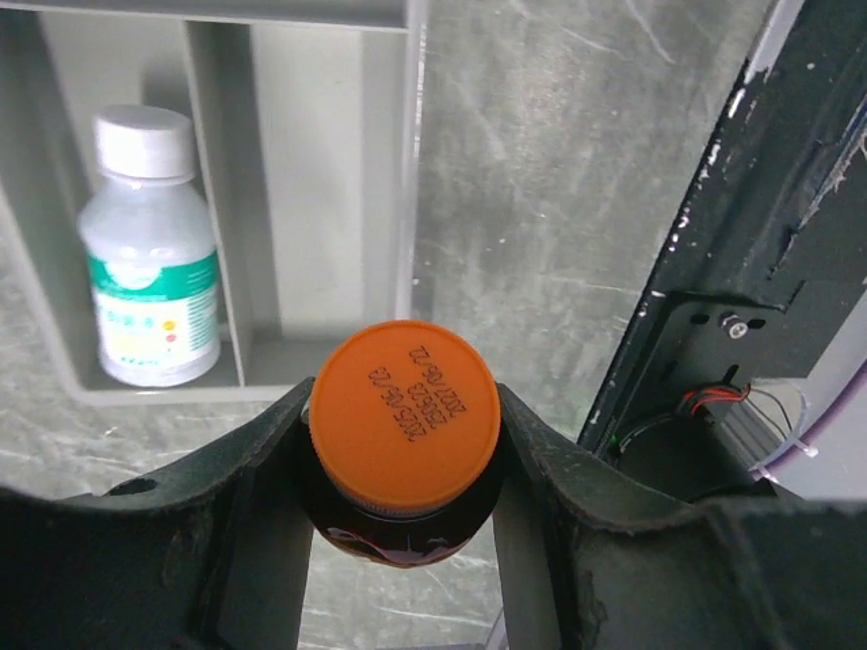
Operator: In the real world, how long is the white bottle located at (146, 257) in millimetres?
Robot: About 105mm.
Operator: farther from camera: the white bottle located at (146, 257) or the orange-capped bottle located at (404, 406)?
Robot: The white bottle.
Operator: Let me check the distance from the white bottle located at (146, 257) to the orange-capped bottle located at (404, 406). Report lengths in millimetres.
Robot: About 127mm.
